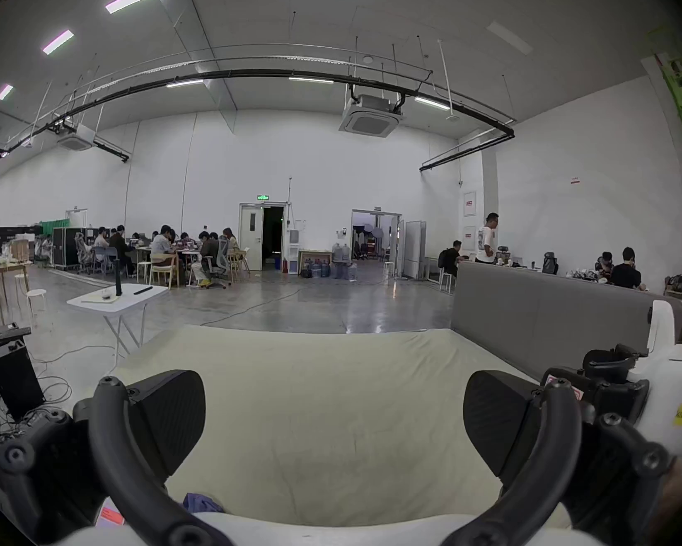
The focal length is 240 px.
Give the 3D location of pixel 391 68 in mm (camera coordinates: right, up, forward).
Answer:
(1207, 4614, 3929)

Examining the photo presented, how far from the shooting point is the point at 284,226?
677.7cm

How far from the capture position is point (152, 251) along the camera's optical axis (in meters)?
3.65

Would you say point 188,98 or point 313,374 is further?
point 188,98

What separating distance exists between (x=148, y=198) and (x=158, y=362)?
25.318 feet

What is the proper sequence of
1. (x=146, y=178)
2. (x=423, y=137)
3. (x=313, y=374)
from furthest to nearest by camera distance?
(x=423, y=137) → (x=146, y=178) → (x=313, y=374)

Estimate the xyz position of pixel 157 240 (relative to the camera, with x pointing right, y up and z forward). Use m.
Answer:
(-3.620, 0.584, 3.699)

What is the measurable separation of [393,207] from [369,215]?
0.93m

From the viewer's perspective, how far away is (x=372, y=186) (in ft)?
23.56

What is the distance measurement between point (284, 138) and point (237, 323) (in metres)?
6.05

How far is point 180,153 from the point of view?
569.4 centimetres

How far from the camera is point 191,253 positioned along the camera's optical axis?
13.399 feet

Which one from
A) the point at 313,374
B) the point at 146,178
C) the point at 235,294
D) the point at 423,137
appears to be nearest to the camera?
the point at 313,374

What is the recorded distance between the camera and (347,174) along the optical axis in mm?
6964

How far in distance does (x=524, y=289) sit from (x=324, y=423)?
1086 millimetres

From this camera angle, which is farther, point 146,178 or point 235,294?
point 146,178

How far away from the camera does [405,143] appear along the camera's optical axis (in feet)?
23.48

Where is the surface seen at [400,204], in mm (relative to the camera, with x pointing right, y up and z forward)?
(1970, 2244, 7442)

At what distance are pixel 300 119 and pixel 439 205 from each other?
18.310 feet

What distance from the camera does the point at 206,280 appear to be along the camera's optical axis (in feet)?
13.98

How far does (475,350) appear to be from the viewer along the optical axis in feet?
4.04

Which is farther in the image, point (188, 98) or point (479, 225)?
point (479, 225)

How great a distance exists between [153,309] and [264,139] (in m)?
5.91
